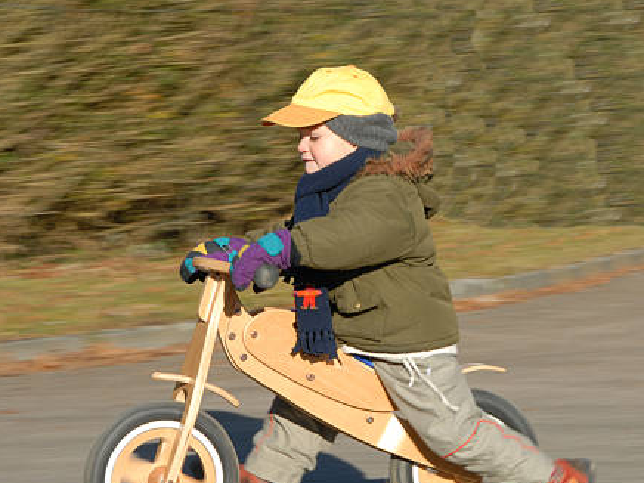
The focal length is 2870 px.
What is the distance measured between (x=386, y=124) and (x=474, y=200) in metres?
29.7

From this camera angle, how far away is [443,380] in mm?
9076

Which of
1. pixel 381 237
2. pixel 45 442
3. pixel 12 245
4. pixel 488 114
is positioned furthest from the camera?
pixel 488 114

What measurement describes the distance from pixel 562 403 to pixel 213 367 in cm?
326

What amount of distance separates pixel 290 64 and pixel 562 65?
11.3 meters

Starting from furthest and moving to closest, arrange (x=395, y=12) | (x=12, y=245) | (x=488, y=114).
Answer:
(x=488, y=114) → (x=395, y=12) → (x=12, y=245)

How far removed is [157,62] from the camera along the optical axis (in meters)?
27.7

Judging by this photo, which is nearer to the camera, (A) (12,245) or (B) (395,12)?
(A) (12,245)

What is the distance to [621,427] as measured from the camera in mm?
13730

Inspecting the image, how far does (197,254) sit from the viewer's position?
8.89 metres

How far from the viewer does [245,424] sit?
1404 centimetres

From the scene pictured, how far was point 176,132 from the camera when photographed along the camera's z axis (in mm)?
27960

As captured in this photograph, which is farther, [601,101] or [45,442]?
[601,101]

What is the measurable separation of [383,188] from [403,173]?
0.21 m

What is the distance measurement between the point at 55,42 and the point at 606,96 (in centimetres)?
1510

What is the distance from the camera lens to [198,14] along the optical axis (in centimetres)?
2822

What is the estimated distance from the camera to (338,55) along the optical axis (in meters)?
30.5

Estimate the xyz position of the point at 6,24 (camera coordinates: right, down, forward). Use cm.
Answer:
(-289, -199, 2631)

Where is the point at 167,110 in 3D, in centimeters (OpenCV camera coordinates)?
(-150, -128, 2792)

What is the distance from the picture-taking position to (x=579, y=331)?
66.5 feet

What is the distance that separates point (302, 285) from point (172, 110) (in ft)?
62.0

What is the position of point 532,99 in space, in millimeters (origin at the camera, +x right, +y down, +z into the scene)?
(2912, -1962, 39709)

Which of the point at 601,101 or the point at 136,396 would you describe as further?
the point at 601,101
